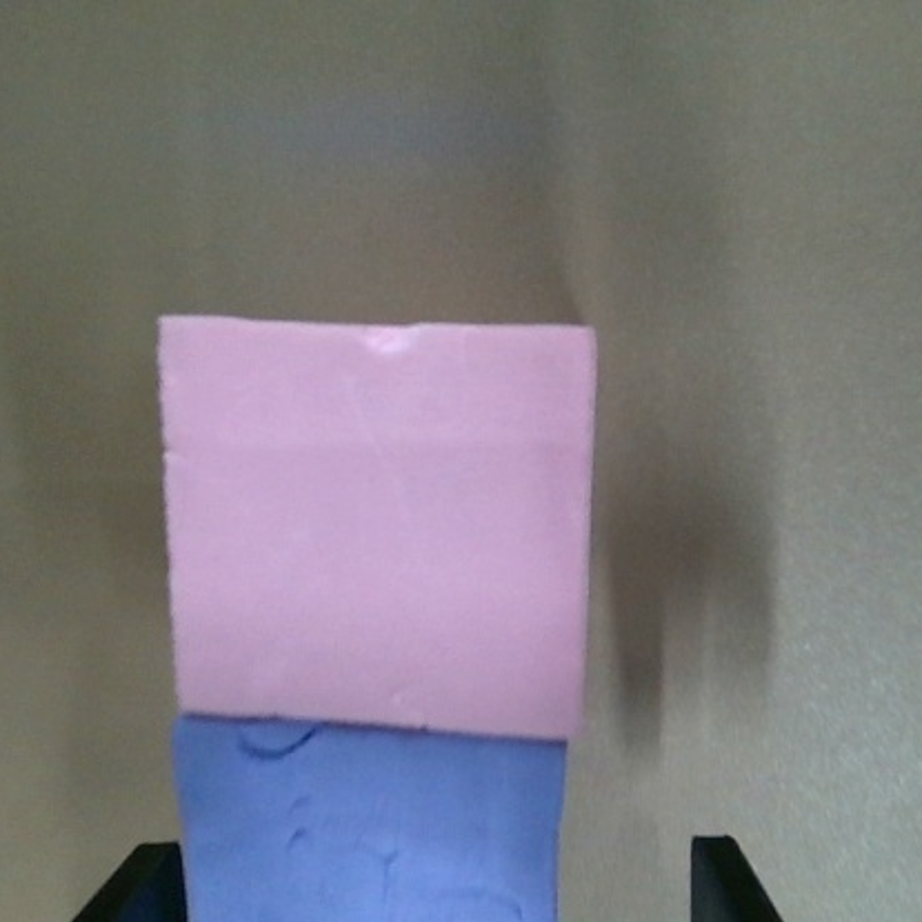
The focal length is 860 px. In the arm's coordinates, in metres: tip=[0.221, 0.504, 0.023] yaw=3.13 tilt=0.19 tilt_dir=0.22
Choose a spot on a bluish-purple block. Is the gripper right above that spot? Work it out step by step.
Bluish-purple block: pixel (369, 867)
Going straight down, the gripper lands at: (439, 849)
Gap right in the image ≈ -0.004 m
Gap up in the image ≈ 0.013 m (measured parallel to the ground, though from here the point appears below the landing spot)
Image right, in the arm's axes = (cos(yaw), sin(yaw)) = (cos(3.13), sin(3.13)) = (-1.000, 0.012)
Image up, in the arm's axes = (-sin(yaw), cos(yaw)) = (-0.012, -1.000)
Move = gap right · image right + gap up · image up = -0.004 · (-1.000, 0.012) + 0.013 · (-0.012, -1.000) = (0.004, -0.013) m
Target = tip + move = (0.221, 0.504) + (0.004, -0.013) = (0.225, 0.491) m
Distance to move = √(0.004² + (-0.013)²) = 0.014 m
Lined up (within 0.02 m)? 0.014 < 0.02, so yes
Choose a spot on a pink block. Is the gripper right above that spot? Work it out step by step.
Pink block: pixel (381, 483)
Going straight down, the gripper lands at: (439, 849)
Gap right in the image ≈ 0.000 m
Gap up in the image ≈ 0.073 m
Image right, in the arm's axes = (cos(yaw), sin(yaw)) = (cos(3.13), sin(3.13)) = (-1.000, 0.012)
Image up, in the arm's axes = (-sin(yaw), cos(yaw)) = (-0.012, -1.000)
Move = gap right · image right + gap up · image up = 0.000 · (-1.000, 0.012) + 0.073 · (-0.012, -1.000) = (-0.001, -0.073) m
Target = tip + move = (0.221, 0.504) + (-0.001, -0.073) = (0.220, 0.431) m
Distance to move = √((-0.001)² + (-0.073)²) = 0.073 m
Lined up (within 0.02 m)? 0.073 ≥ 0.02, so no
